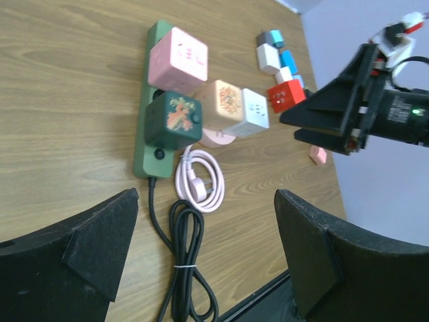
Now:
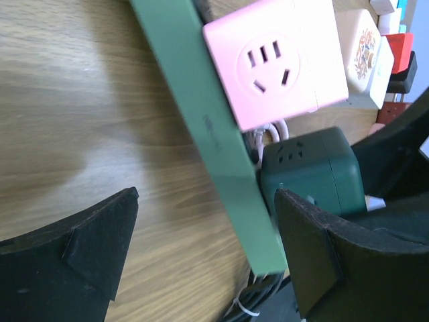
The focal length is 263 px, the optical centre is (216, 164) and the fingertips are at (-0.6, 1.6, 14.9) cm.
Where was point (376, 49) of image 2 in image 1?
[239, 97]
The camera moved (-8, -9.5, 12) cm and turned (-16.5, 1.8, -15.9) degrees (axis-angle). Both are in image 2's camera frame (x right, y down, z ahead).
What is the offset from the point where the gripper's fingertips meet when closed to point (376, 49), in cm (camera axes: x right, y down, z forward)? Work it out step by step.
Match in image 1: (239, 97)
Lens distortion: small
Corrected for the turn = (239, 97) rotated by (16.5, -1.8, 15.9) degrees = (264, 18)
Shift in x = 264 - 376 = -112 px
Pixels from centre = 264 - 216 = 48 px
Depth = (focal length * move right - pixels from centre * move ahead) / shift = (263 * (-8) - 48 * 12) / (-112) = (-2104 - 576) / (-112) = -2680 / (-112) = 23.9 cm
Right of the camera: about 14.7 cm
Down from the camera: about -10.6 cm
From the fingertips = (right, down, depth) - fingertips = (14.7, -10.6, 23.9) - (-0.6, 1.6, 14.9) = (15.3, -12.2, 9.0) cm
Between the fingers? no
